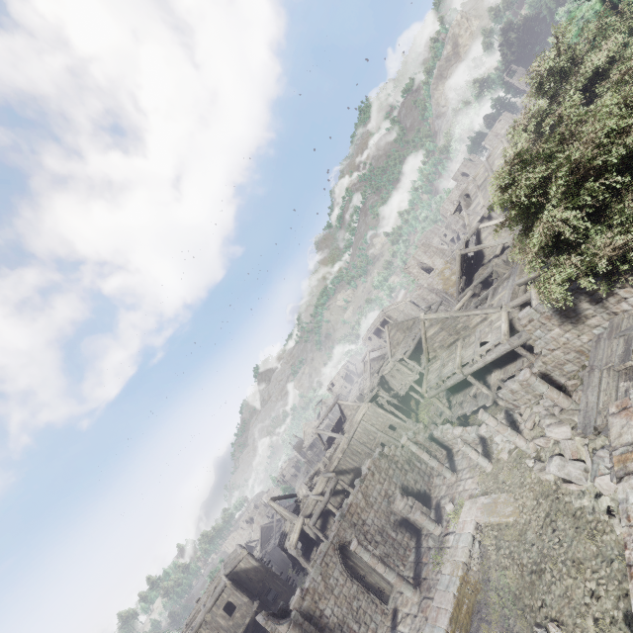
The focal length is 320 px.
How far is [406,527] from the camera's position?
66.9 feet

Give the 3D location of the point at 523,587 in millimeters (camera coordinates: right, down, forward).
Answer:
(7698, 10086, 11758)

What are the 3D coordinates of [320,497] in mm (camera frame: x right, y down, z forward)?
(412, 16800, 29297)

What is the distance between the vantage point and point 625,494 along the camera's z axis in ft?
12.2

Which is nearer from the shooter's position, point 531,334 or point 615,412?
point 615,412

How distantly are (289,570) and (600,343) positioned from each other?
231 ft

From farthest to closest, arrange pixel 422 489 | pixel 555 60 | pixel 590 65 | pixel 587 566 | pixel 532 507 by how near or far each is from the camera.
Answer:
pixel 422 489 → pixel 555 60 → pixel 590 65 → pixel 532 507 → pixel 587 566

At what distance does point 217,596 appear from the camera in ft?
81.0

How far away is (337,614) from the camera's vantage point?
17094 millimetres

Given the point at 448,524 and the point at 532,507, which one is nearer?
the point at 532,507

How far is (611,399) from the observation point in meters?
8.30

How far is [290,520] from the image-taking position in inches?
1334

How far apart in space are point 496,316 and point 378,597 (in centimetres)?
1789

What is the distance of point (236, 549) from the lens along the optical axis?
3378 centimetres

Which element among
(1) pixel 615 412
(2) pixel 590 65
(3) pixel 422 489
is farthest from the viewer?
(3) pixel 422 489

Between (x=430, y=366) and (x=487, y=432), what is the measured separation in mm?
6744

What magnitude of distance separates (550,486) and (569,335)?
627 centimetres

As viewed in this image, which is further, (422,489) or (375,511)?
(422,489)

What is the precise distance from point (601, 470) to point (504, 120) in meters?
65.0

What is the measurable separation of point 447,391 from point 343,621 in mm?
17882

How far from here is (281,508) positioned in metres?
32.4

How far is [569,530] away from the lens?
1106 centimetres

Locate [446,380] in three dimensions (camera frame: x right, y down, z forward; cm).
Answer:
(933, 458, 2270)
